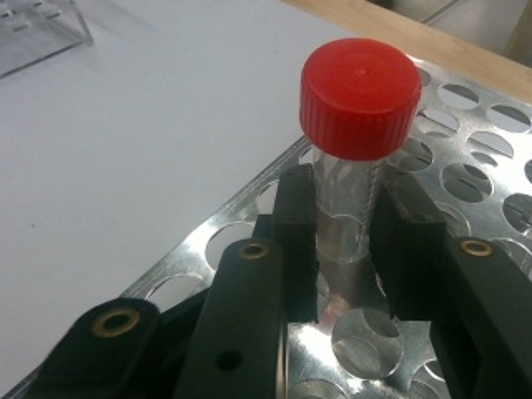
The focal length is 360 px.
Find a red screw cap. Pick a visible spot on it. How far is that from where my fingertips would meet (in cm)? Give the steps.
Where the fingertips would meet: pixel (345, 220), depth: about 11.2 cm
Red screw cap: pixel (359, 80), depth: about 5.4 cm
Forward = object depth - fingertip depth = 5.4 - 11.2 = -5.8 cm
Right of the fingertips: about -0.2 cm
Down from the fingertips: about -2.4 cm
Straight-line distance = sqrt(forward^2 + right^2 + down^2) = sqrt((-5.8)^2 + (-0.2)^2 + (-2.4)^2) = 6.3 cm
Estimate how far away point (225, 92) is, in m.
0.269
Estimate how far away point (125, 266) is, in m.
0.183
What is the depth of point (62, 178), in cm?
21.4
